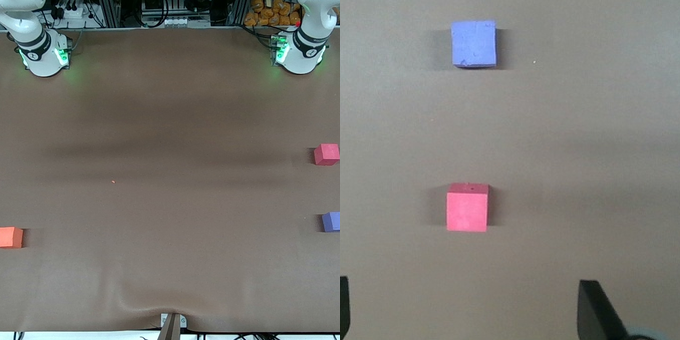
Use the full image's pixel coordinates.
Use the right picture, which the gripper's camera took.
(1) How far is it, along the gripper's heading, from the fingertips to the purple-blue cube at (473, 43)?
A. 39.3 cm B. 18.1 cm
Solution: A. 39.3 cm
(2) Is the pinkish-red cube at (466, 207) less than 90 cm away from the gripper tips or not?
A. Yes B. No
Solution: A. Yes
